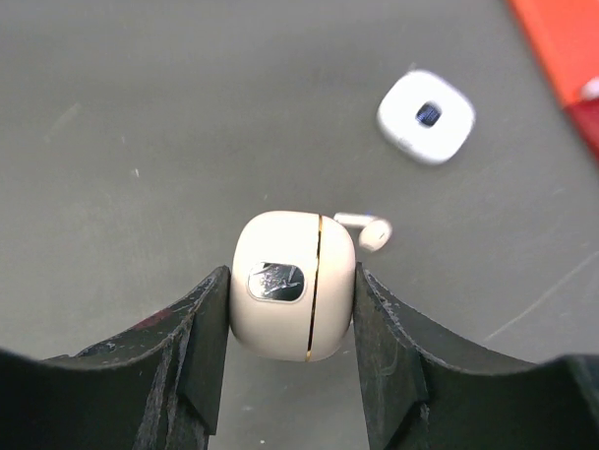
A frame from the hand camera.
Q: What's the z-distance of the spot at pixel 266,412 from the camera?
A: 18.9 centimetres
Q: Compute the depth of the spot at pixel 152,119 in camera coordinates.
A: 22.1 centimetres
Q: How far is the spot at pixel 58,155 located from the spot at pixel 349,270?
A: 17.4 centimetres
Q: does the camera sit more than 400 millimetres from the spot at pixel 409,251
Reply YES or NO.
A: NO
